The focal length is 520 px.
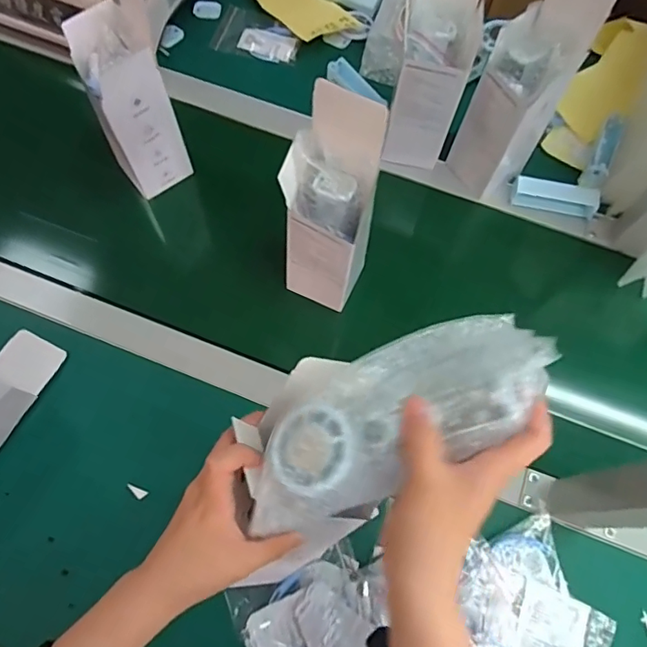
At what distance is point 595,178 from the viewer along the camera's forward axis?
650mm

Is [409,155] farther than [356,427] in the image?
Yes

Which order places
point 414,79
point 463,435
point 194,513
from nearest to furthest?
point 463,435
point 194,513
point 414,79

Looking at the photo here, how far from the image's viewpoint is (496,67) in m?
0.541

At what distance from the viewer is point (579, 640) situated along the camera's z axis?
48.2 cm

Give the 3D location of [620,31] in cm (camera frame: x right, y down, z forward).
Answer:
(43.2, -42.4, 74.9)

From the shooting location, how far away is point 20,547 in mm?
500

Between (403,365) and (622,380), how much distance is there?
0.800 meters

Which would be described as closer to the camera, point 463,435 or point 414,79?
point 463,435

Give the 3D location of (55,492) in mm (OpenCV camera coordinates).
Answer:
(-269, 171, 519)

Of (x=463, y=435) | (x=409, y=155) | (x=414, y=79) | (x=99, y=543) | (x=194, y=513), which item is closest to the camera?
(x=463, y=435)

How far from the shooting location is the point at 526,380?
296 millimetres

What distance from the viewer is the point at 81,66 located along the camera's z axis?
520mm

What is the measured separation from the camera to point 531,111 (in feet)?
1.762

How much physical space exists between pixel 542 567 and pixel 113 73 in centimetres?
63.0

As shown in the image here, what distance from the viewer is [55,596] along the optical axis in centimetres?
48.9

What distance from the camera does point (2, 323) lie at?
571 mm

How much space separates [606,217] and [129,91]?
0.574m

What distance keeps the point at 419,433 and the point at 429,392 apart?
0.029 metres

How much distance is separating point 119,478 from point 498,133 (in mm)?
547

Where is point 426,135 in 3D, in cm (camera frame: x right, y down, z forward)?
(12.6, -22.9, 62.9)

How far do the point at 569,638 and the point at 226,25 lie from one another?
2.833 feet
